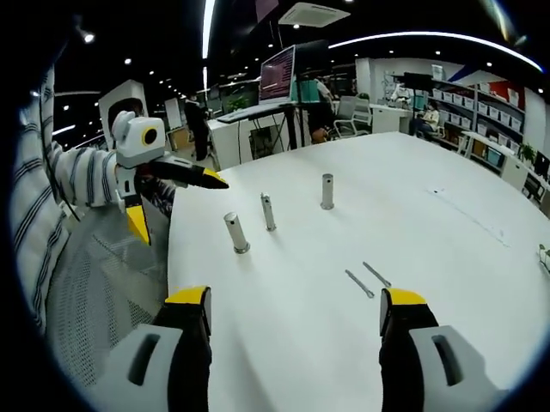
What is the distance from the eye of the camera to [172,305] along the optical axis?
10.1 cm

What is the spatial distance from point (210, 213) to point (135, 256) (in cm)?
18.9

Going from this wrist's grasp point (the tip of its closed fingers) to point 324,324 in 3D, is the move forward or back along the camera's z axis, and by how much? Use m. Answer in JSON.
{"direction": "forward", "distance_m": 0.042}

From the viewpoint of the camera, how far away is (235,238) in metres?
0.254

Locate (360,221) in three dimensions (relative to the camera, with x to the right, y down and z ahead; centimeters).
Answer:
(13.0, 1.9, 29.8)

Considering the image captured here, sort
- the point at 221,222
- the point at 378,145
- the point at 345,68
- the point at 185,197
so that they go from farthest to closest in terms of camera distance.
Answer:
the point at 345,68, the point at 378,145, the point at 185,197, the point at 221,222

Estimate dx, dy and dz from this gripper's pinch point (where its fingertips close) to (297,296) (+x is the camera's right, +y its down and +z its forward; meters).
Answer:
(0.011, 0.043, 0.076)

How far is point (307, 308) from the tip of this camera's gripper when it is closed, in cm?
8.3

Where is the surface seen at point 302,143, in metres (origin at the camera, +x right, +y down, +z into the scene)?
(0.184, -0.742, 1.941)

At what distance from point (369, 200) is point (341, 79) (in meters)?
6.053

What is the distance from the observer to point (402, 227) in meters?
0.268

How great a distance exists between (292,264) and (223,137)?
195.9cm

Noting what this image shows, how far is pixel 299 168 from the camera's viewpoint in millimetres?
505

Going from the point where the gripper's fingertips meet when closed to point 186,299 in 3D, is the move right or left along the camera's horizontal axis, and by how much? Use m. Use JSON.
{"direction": "left", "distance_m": 0.080}

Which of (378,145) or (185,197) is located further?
(378,145)

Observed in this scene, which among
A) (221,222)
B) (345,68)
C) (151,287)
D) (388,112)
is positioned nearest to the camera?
(151,287)

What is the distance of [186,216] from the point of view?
37.1cm

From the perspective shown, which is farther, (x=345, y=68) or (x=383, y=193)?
(x=345, y=68)

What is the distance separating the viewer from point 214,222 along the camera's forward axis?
341 millimetres

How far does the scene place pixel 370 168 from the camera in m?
0.466

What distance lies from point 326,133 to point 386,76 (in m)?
4.571

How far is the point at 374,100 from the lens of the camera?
14.741ft

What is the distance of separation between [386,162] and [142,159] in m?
0.608

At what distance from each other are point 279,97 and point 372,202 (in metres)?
0.552

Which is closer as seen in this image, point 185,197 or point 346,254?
point 346,254

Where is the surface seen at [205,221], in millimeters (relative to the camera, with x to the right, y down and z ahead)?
(-163, 24, 346)

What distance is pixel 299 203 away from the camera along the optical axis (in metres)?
0.361
